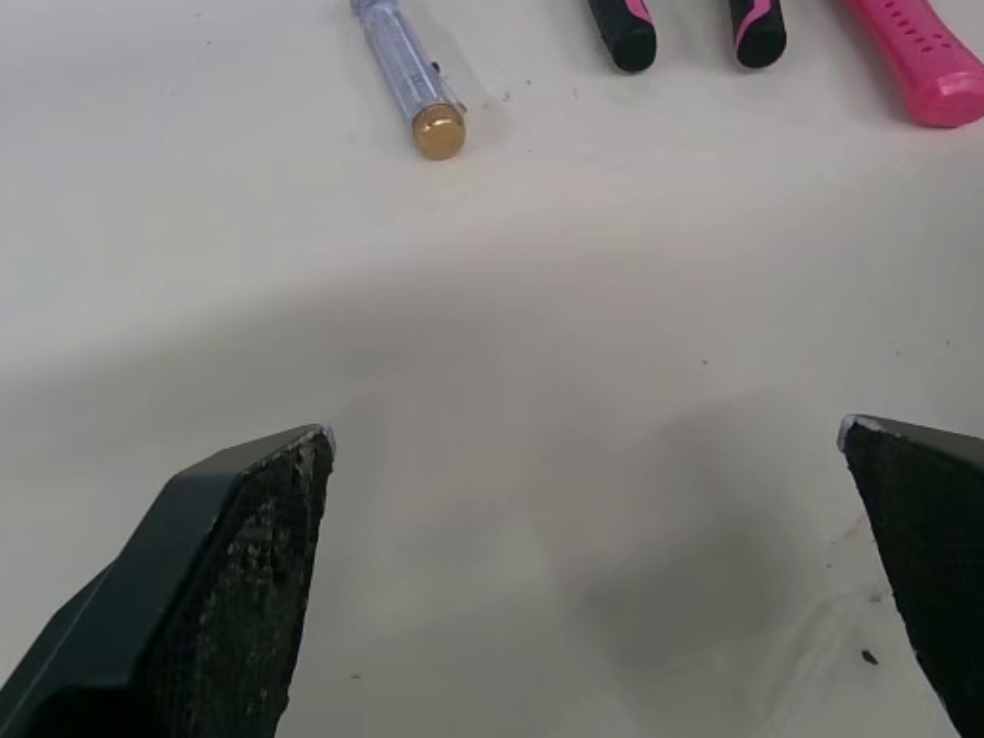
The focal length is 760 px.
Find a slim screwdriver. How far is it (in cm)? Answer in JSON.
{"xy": [392, 39], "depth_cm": 19.8}
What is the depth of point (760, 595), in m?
0.129
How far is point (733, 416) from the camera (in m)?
0.145
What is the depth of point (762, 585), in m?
0.130
